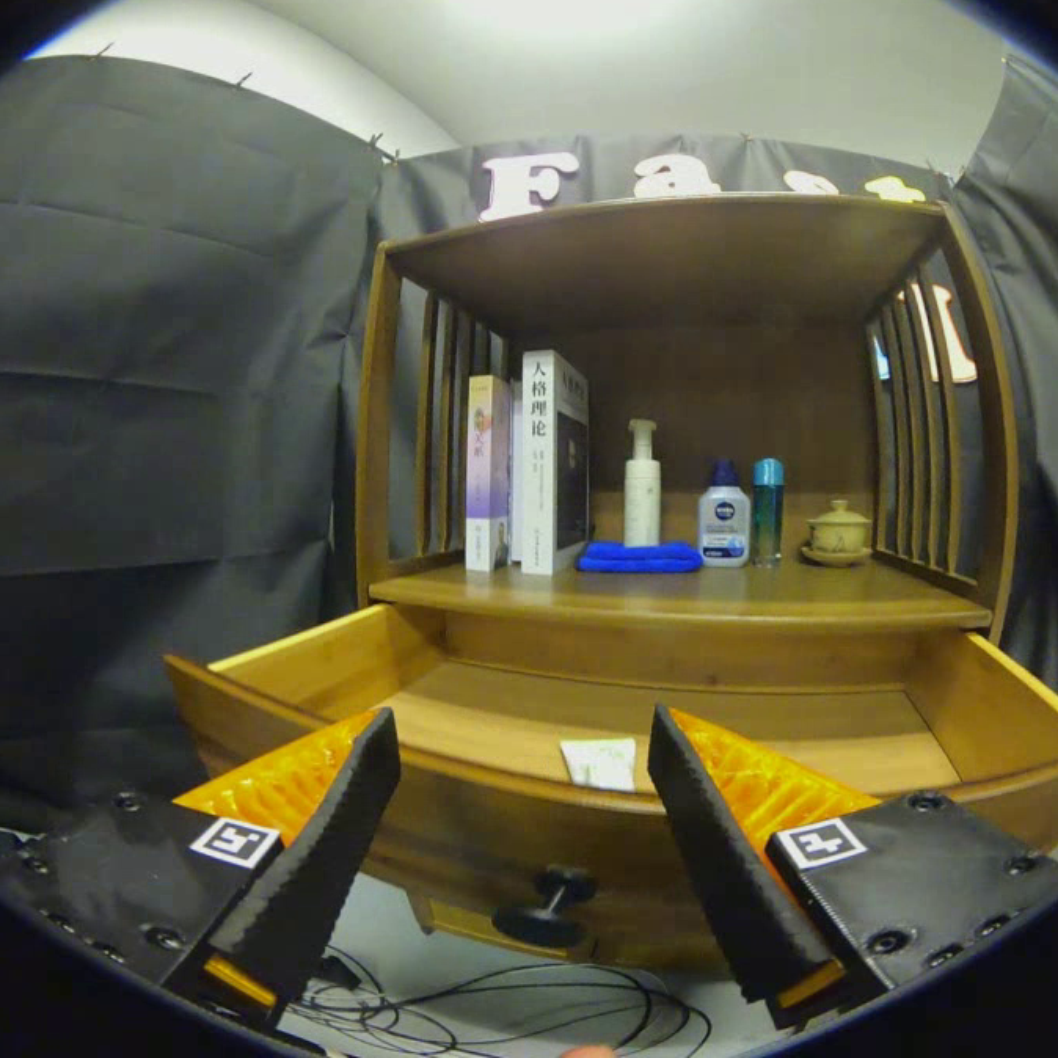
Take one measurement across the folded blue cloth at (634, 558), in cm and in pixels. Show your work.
Real size ≈ 12.8 cm
Edge pixels: (580, 558), (702, 558)
Apparent size = 702 − 580 = 122 px
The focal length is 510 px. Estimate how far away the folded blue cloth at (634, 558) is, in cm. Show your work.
Distance from the camera = focal length × real size ÷ apparent size = 510 × 12.8 ÷ 122 = 53.5 cm
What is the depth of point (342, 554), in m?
0.943
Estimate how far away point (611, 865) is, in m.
0.141
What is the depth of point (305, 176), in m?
0.890
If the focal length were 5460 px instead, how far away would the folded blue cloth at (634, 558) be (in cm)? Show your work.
Distance from the camera = focal length × real size ÷ apparent size = 5460 × 12.8 ÷ 122 = 572.9 cm
